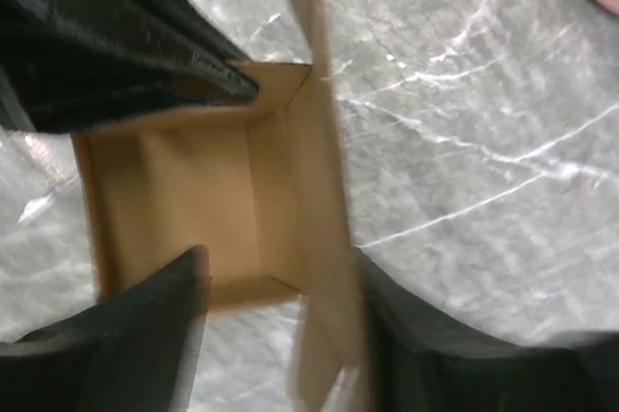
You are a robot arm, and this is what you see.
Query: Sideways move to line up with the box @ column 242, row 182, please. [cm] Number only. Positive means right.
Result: -2.8
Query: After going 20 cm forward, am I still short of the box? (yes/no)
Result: No
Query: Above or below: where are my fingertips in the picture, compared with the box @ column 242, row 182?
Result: Below
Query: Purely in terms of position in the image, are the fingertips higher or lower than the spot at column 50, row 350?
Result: Higher
